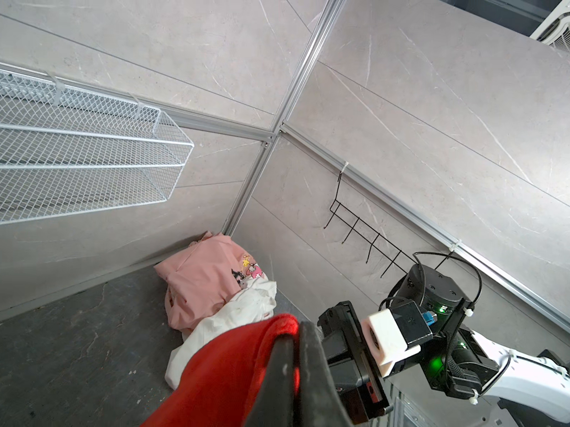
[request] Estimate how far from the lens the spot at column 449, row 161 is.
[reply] 616 mm or so.
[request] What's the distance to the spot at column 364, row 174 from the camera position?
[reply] Close to 711 mm.
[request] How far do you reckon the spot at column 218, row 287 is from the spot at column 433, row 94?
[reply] About 744 mm apart.
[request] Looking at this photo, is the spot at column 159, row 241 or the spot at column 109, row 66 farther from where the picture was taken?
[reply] It's the spot at column 159, row 241.
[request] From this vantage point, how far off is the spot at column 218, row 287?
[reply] It's about 642 mm away.
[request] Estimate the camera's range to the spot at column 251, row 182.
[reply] Approximately 912 mm.
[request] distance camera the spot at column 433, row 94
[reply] 609 mm or so.
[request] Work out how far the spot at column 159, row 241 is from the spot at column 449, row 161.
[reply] 853 mm or so.
